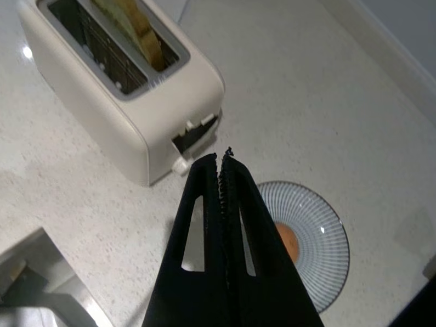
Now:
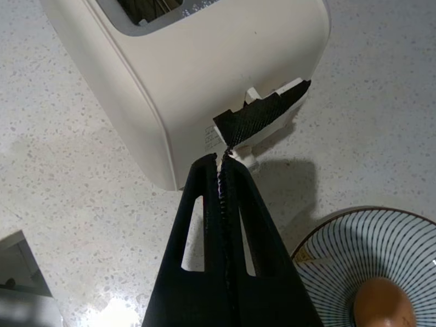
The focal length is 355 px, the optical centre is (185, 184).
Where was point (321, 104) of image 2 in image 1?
[231, 121]
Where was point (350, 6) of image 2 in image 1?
[242, 55]
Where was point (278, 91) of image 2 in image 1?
[202, 122]
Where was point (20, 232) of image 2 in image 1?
[41, 228]
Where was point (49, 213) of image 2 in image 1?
[60, 212]
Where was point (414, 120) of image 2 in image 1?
[289, 126]
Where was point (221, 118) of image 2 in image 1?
[175, 139]
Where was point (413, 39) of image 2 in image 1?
[283, 74]
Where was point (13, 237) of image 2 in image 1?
[36, 233]
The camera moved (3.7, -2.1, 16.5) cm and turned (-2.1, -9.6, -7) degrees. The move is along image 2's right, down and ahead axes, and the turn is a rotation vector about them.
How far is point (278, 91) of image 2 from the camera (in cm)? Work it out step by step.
In image 1: (202, 122)
Lens distortion: small
Without the rotation = (202, 122) rotated by (2.1, 9.6, 7) degrees = (271, 113)
Disparity in y = 113 - 91 = 22 px
Pixels from centre = 113 - 184 = -71 px
Depth = (focal length * move down - pixels from centre * move ahead) / disparity = (355 * (-2.1) - (-71) * 16.5) / 22 = (-745.5 - (-1171.5)) / 22 = 426 / 22 = 19.4 cm
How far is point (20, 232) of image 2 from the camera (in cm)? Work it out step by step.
In image 1: (41, 228)
Lens distortion: small
Without the rotation = (41, 228) rotated by (2.1, 9.6, 7) degrees = (103, 200)
Disparity in x = 103 - 20 = 83 px
Pixels from centre = 103 - 185 = -82 px
Depth = (focal length * move right - pixels from centre * move ahead) / disparity = (355 * 3.7 - (-82) * 16.5) / 83 = (1313.5 - (-1353)) / 83 = 2666.5 / 83 = 32.1 cm
